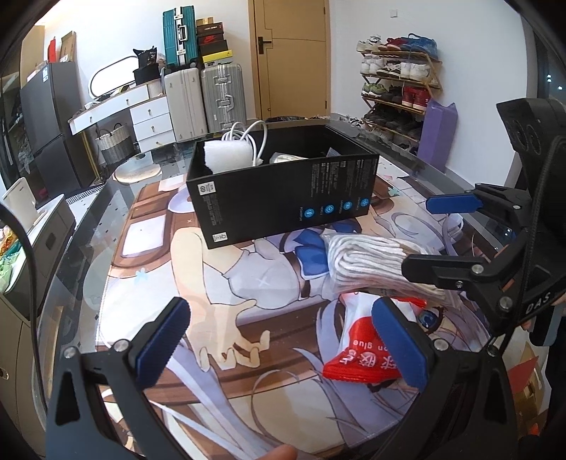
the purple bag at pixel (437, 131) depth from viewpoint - 979 mm
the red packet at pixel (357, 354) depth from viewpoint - 103 mm
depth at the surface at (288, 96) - 2114 mm
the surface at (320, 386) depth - 108 mm
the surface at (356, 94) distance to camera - 1858 mm
